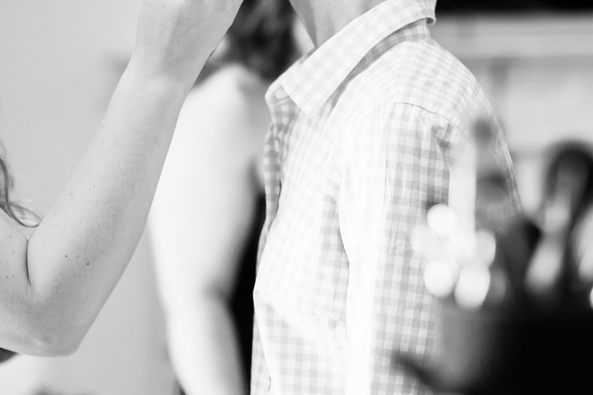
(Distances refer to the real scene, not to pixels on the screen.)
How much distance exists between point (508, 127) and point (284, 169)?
2.52m

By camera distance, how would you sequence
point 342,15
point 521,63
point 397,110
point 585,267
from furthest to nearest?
point 521,63 → point 342,15 → point 397,110 → point 585,267

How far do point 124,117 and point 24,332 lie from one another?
0.60 ft

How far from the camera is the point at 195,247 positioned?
156cm

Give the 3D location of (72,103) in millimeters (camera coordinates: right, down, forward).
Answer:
(-712, -299, 3716)

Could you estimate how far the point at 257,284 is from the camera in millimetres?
988

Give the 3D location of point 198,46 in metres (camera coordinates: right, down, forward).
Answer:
(-0.08, -0.12, 0.95)

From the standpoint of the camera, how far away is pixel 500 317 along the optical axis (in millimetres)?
470

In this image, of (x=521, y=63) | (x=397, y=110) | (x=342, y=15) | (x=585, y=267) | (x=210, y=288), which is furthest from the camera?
(x=521, y=63)

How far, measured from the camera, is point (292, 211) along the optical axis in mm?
974

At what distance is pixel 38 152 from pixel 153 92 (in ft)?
9.41

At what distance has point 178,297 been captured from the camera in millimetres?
1574

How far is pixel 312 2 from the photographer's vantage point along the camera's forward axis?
1.06 meters

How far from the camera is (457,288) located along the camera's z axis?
492mm

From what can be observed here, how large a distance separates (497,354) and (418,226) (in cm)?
36

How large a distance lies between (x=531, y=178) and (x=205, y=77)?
6.31 feet

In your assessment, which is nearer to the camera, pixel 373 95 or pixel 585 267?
pixel 585 267

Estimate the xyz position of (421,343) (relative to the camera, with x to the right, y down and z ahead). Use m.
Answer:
(0.09, 0.10, 0.82)

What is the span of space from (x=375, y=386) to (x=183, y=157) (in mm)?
861

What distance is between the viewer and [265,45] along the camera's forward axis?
1717 mm

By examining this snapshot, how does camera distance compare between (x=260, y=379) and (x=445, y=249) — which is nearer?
(x=445, y=249)

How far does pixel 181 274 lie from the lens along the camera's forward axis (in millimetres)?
1574

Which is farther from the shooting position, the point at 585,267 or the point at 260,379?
the point at 260,379
